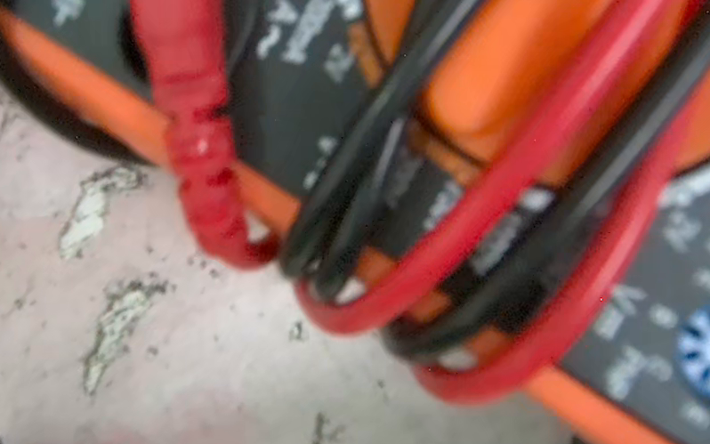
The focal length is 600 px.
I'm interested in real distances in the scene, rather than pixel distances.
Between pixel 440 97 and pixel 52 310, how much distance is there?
75 mm

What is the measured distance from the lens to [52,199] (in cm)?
9.6

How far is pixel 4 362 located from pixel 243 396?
0.04 metres

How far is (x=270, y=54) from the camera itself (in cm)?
6.2

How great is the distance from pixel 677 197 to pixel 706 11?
17 millimetres

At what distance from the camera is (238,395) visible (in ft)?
0.34

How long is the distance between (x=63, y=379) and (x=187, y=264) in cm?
2.7

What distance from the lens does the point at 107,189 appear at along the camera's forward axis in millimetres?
97

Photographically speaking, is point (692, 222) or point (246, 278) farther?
point (246, 278)

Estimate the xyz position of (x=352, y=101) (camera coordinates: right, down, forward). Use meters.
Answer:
(-0.001, -0.012, 0.062)

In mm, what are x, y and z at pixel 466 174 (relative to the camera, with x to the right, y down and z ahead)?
(11, -5, 62)

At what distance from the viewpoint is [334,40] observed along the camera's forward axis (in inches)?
2.42

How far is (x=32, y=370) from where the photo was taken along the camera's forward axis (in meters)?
0.10

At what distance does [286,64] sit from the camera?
0.204ft

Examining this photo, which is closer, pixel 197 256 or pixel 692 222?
pixel 692 222

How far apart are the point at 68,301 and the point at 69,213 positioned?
0.54 inches

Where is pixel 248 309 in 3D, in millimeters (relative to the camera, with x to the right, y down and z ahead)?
(-18, 13, 101)

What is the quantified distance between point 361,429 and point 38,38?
0.07 meters

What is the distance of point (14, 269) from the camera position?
3.80 inches

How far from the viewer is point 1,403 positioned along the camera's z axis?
0.325 ft
